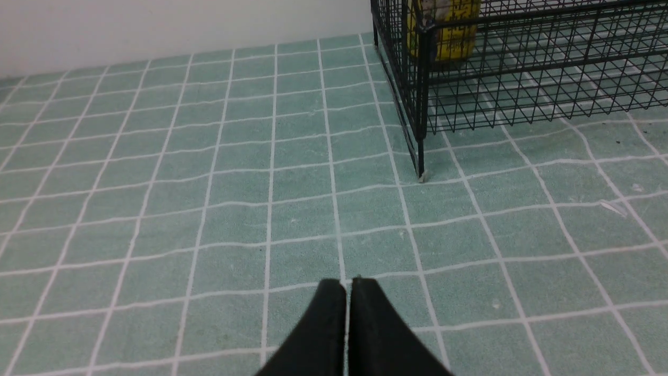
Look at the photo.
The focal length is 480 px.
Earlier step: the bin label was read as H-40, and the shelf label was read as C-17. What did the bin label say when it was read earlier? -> The bin label was read as H-40.
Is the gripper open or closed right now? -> The gripper looks closed, with its two dark fingers meeting along a thin line.
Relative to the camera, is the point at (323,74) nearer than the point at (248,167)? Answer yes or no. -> No.
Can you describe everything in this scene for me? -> A grey-green surface with a grid of pale lines fills most of the view, with a plain light background behind it. At the upper right stands a black wire mesh basket or rack with something yellow partly visible behind the mesh. The dark tips of a gripper poke in at the bottom centre.
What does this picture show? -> It shows a gripper's dark fingertips over a grey-green surface with pale grid lines, with a black wire mesh basket or rack holding something yellow at the upper right.
